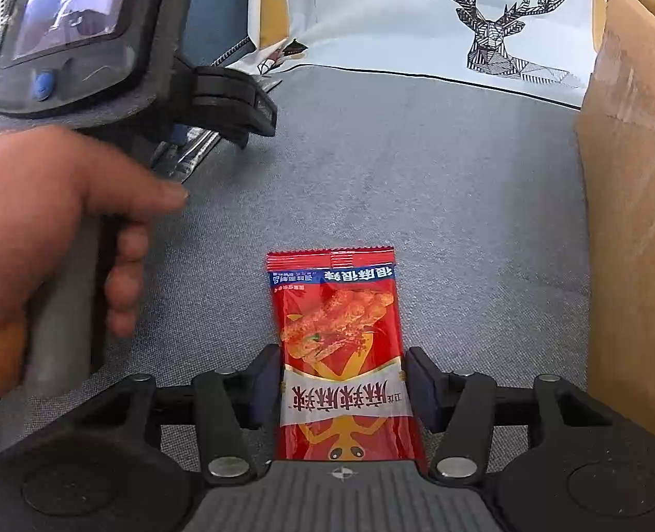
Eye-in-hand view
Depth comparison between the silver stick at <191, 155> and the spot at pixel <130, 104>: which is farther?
silver stick at <191, 155>
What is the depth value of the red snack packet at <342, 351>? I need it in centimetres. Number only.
13.4
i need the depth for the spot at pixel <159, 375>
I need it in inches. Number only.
6.9
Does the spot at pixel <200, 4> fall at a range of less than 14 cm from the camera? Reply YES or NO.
NO
